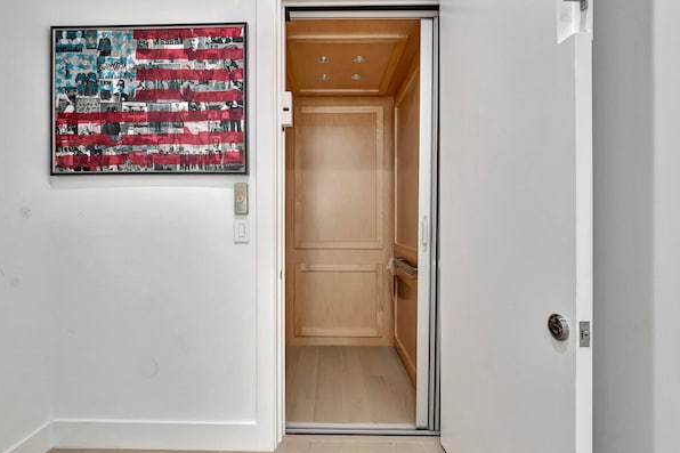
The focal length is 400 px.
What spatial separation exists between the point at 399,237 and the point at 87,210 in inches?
88.7

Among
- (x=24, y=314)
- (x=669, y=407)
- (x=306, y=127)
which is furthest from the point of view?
(x=306, y=127)

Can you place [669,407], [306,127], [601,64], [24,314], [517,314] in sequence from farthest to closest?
[306,127], [24,314], [517,314], [601,64], [669,407]

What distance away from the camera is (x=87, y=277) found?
1949mm

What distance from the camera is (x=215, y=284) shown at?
76.7 inches

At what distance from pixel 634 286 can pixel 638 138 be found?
0.31 metres

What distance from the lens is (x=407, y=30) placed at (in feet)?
8.13

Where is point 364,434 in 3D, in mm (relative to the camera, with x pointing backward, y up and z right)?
(-2071, -1064, 125)

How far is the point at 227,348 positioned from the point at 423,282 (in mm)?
1046

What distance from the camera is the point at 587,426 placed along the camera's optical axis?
0.89 m

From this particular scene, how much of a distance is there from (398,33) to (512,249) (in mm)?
1823

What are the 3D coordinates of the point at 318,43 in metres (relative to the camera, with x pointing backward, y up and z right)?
(-2.65, 1.20, -0.14)

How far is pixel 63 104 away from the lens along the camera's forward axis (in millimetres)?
1928

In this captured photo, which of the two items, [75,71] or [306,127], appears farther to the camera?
[306,127]

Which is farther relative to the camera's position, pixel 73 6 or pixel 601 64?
pixel 73 6

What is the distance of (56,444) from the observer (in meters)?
1.93

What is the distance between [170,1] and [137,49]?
0.28 meters

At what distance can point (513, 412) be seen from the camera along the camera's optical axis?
121 centimetres

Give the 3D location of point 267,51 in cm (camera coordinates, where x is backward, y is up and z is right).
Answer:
(-191, 83, -35)

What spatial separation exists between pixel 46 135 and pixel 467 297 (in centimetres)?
209

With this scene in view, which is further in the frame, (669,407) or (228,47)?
(228,47)

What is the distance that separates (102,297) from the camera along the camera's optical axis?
1.95m

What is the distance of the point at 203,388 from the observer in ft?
6.37
